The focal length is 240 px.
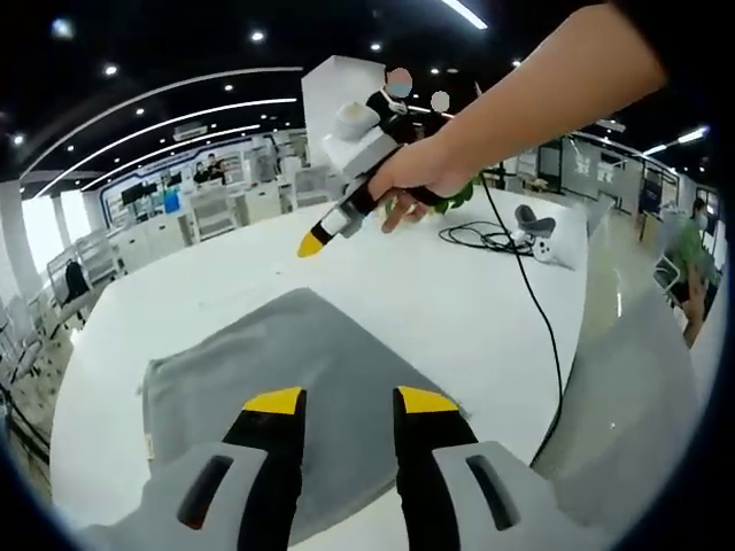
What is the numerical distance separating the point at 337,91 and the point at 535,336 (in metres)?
3.693

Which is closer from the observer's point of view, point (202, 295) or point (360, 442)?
point (360, 442)

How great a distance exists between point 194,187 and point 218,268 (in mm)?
2848

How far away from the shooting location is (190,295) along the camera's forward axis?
0.502 meters

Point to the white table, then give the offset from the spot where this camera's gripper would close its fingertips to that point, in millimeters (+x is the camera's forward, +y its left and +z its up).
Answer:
(414, 286), offset (344, -110, 38)

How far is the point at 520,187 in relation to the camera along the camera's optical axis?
8.867ft

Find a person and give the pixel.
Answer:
[689,258]

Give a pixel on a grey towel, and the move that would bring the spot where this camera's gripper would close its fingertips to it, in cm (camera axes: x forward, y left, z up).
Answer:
(286, 367), offset (18.5, 9.6, -7.0)

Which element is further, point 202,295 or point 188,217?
point 188,217

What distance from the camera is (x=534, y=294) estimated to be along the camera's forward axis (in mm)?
401

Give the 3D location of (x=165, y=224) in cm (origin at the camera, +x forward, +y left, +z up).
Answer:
(189.9, 200.4, 57.9)

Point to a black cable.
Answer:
[523,270]

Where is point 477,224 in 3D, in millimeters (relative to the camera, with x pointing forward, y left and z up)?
(785, -423, 199)

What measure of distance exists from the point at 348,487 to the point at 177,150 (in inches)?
272.24

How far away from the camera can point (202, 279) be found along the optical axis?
0.575m

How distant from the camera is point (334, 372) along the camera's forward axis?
29.9 cm

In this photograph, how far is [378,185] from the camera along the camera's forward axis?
0.237m

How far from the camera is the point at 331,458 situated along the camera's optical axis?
0.195 meters

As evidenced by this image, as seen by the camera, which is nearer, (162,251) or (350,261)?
(350,261)

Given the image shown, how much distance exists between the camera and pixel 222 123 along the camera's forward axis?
14.643 ft

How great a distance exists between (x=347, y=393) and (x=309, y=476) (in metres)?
0.114
